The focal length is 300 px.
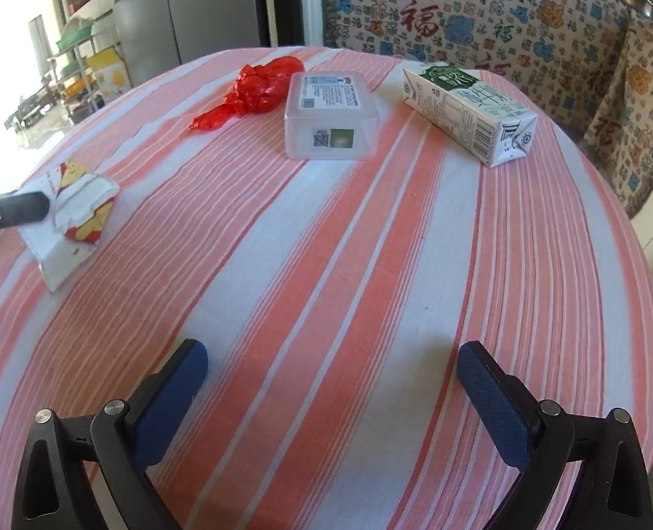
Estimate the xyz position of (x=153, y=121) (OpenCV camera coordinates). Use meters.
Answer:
(-0.177, -0.145, 0.239)

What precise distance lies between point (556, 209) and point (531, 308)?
0.083m

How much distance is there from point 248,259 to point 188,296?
3.3cm

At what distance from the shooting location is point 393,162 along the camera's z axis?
17.3cm

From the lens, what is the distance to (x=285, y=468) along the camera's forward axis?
83 millimetres

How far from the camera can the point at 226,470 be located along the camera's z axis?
8.1cm

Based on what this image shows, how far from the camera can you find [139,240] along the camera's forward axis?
5.64 inches

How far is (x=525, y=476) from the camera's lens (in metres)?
0.040

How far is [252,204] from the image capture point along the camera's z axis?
6.10 inches

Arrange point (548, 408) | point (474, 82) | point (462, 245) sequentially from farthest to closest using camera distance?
point (474, 82) → point (462, 245) → point (548, 408)

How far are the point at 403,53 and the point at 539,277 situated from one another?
87.8 centimetres

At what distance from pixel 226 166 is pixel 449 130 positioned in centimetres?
16.0

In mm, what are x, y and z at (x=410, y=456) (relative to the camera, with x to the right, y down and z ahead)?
(28, 66, 83)

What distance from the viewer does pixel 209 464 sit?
0.082 m

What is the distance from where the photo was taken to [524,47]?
515 millimetres

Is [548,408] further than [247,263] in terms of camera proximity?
No

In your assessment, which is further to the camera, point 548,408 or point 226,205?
point 226,205

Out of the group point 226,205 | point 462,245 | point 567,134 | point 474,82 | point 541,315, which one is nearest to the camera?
point 541,315

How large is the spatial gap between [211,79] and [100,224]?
247 millimetres

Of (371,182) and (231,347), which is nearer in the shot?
(231,347)

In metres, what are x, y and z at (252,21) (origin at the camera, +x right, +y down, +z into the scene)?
(-0.247, -0.797, 0.705)

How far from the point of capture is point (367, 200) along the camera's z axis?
154 mm

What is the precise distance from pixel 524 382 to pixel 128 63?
173.9cm
